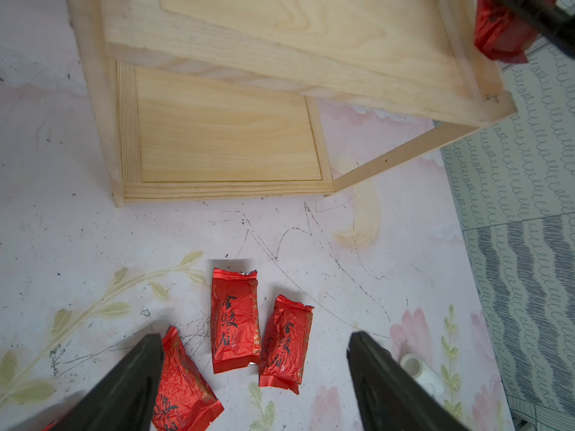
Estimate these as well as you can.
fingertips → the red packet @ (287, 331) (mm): 213
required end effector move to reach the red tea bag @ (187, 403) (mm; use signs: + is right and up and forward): (-64, -164, 63)
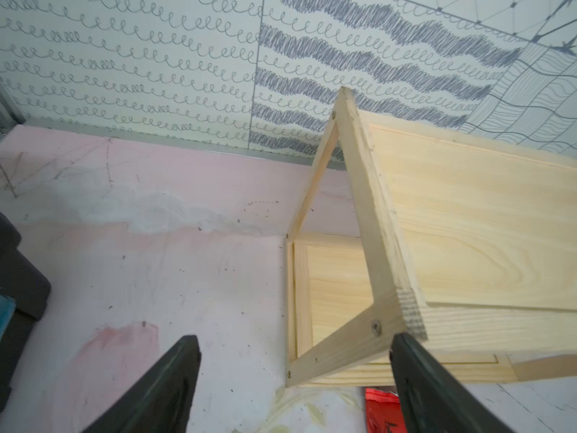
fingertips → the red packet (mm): 244
